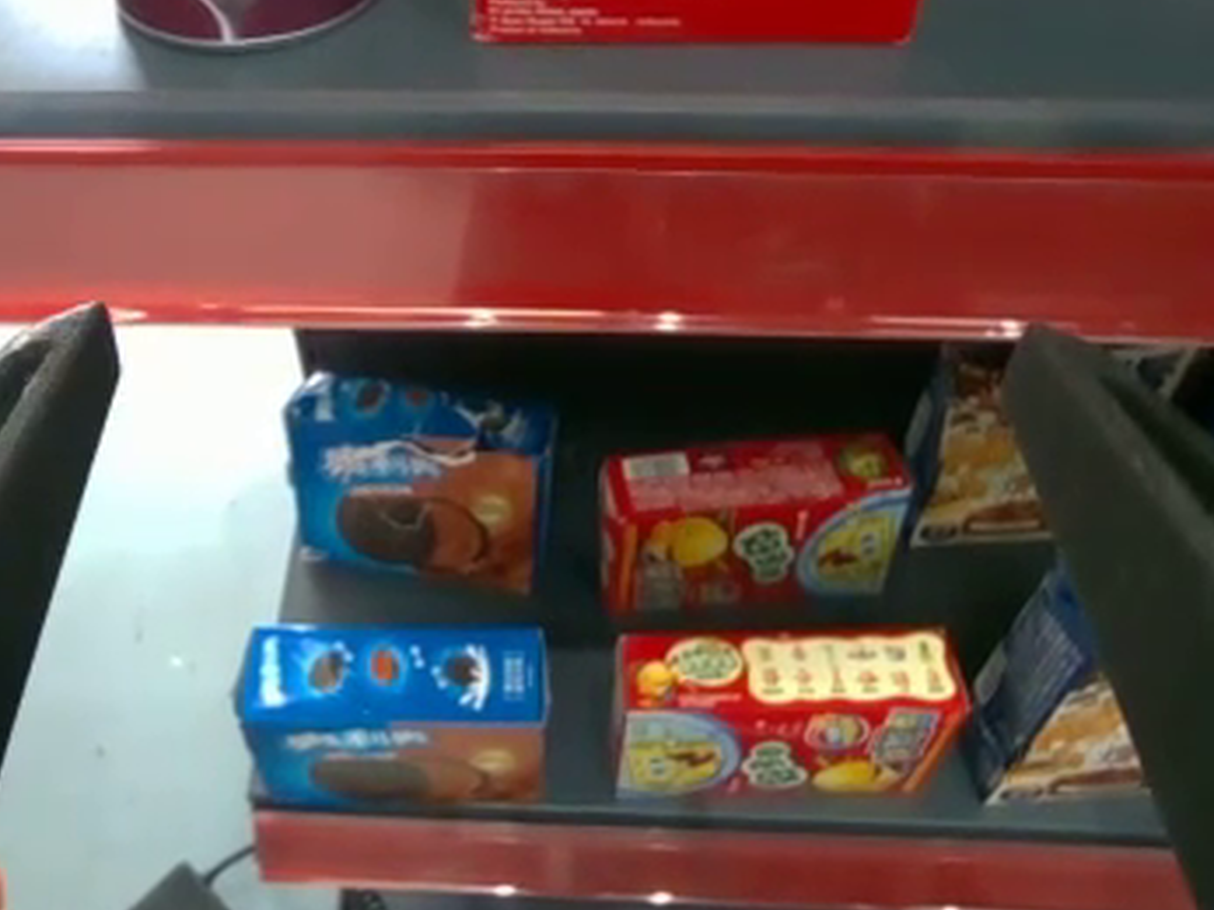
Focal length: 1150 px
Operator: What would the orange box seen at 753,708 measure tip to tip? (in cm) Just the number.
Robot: 15.0
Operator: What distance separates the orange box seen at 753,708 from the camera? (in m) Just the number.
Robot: 0.496
